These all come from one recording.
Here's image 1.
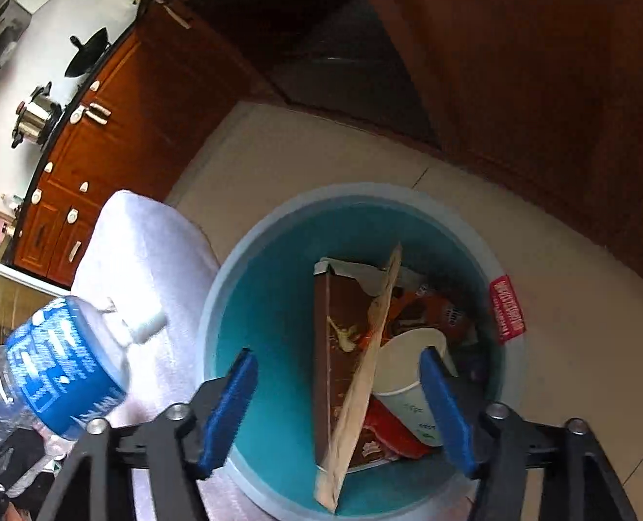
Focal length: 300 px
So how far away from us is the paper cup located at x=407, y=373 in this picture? It's roughly 18.8 cm from the lens.
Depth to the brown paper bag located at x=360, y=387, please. Approximately 17.8 cm.
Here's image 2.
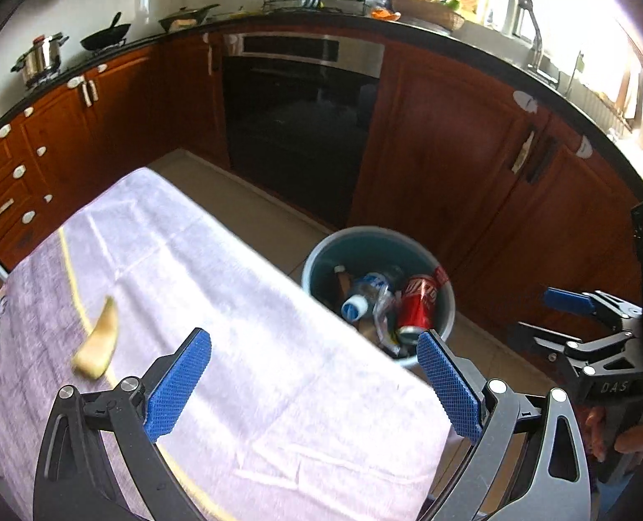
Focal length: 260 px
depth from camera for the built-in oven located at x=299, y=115 66.5 cm or so.
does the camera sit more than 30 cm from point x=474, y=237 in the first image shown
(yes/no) no
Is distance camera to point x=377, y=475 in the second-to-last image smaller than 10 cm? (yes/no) no
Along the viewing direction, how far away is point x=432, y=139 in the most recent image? Close to 48.4 cm.
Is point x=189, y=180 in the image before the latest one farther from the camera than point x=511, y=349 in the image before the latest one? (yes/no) yes
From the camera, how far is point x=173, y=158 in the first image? About 122.7 cm.
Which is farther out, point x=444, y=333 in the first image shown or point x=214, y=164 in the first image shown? Probably point x=214, y=164 in the first image shown.
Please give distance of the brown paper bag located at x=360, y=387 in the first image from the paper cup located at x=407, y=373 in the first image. It's about 3.5 cm.
